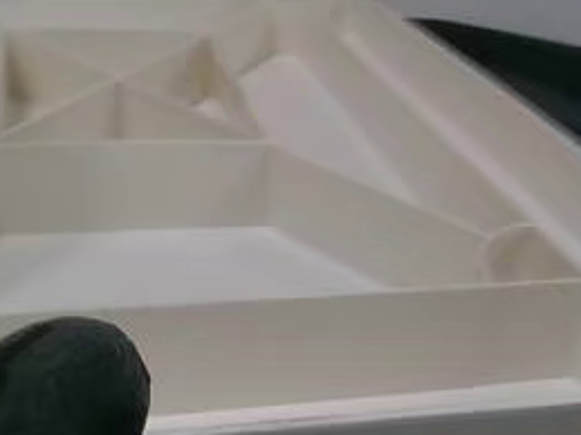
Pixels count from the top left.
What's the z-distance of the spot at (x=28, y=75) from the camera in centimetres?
Depth: 40.5 centimetres.
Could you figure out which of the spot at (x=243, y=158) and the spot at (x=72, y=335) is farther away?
My answer is the spot at (x=243, y=158).
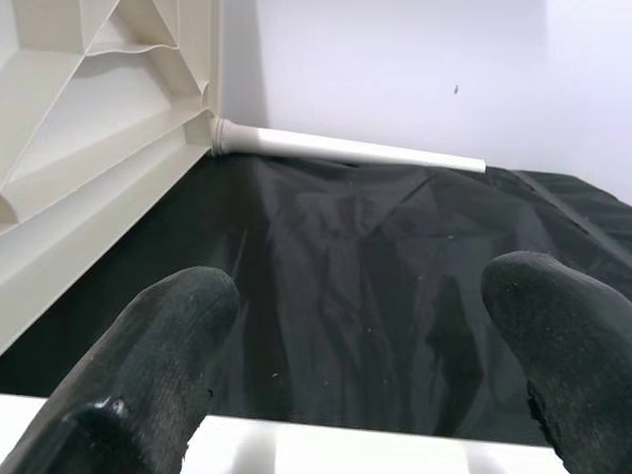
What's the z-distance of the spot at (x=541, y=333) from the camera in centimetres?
Depth: 7.9 centimetres.
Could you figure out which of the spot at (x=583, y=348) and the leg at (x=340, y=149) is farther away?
My answer is the leg at (x=340, y=149).
